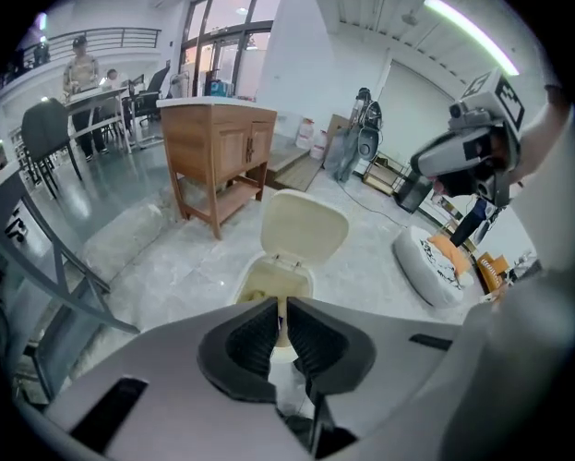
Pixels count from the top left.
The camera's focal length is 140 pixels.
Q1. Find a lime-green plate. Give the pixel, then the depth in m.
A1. lime-green plate not visible

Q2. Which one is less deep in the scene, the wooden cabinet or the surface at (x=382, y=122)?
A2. the wooden cabinet

